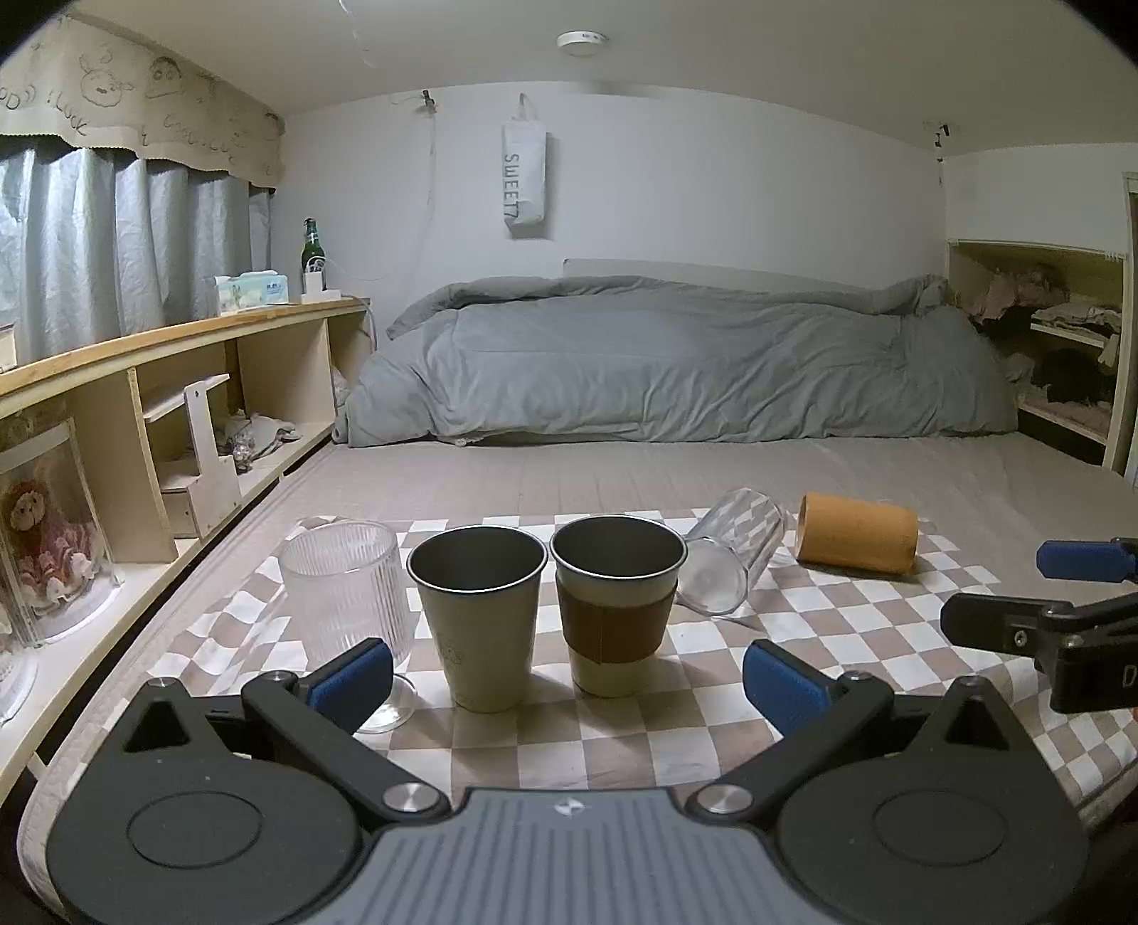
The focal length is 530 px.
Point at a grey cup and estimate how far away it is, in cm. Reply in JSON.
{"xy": [477, 616], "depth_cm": 28.8}
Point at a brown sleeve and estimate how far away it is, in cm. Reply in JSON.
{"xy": [616, 602], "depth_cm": 30.2}
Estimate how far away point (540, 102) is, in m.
1.171
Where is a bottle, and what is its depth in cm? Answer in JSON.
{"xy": [311, 257], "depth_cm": 123.7}
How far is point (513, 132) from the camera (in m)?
1.138
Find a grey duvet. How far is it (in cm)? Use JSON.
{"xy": [676, 363], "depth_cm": 116.7}
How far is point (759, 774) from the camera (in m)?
0.065
